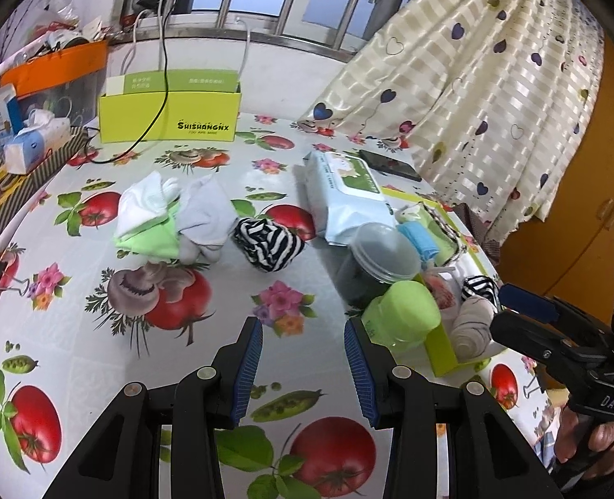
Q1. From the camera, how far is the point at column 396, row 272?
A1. around 209 millimeters

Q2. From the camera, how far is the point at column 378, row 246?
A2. around 228 millimeters

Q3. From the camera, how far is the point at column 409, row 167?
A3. around 593 millimeters

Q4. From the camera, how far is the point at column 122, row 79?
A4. around 269 millimeters

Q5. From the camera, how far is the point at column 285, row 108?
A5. around 566 millimeters

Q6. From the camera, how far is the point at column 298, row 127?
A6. around 580 millimeters

